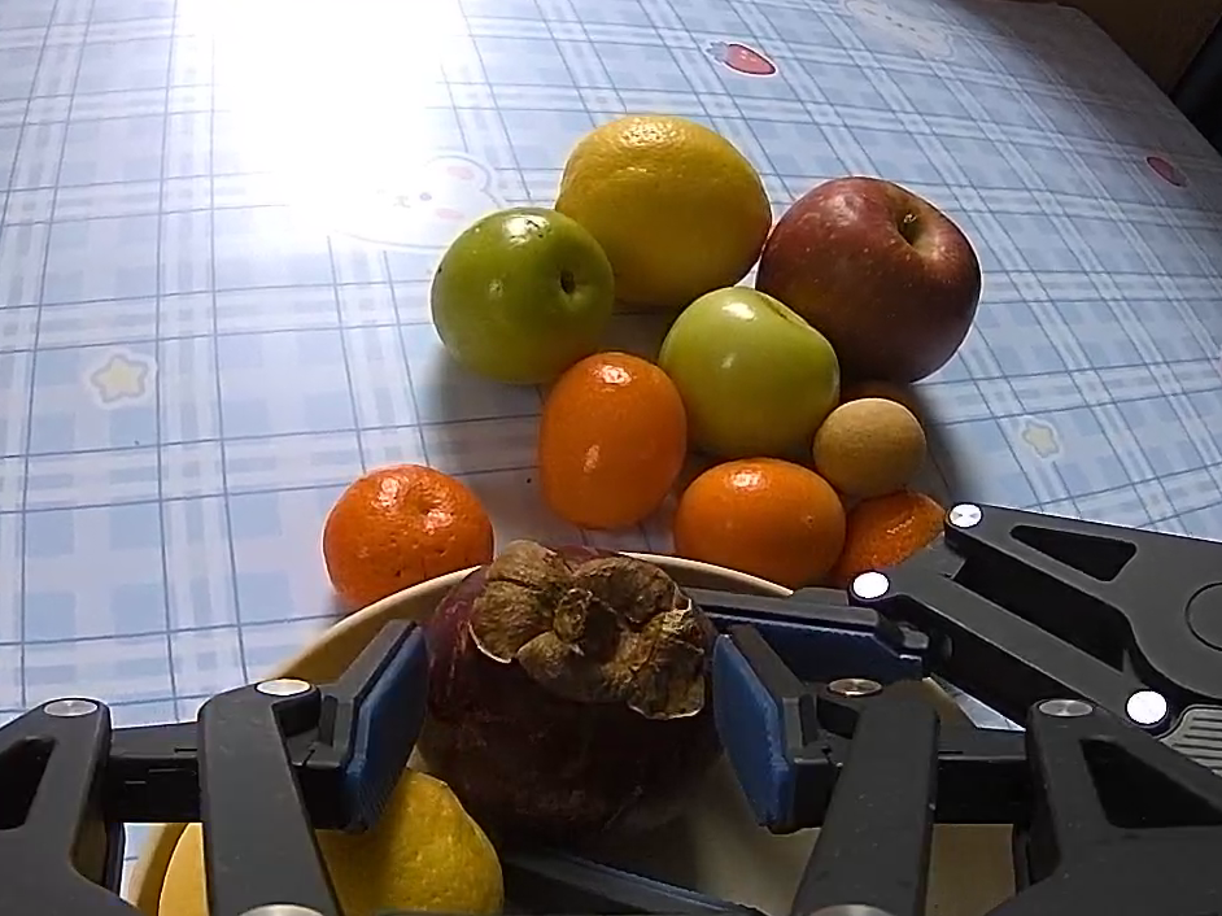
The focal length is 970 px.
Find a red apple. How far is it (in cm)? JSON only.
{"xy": [862, 258], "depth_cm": 25.1}
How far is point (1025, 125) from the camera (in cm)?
44.0
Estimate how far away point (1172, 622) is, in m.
0.152
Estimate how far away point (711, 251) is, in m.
0.264
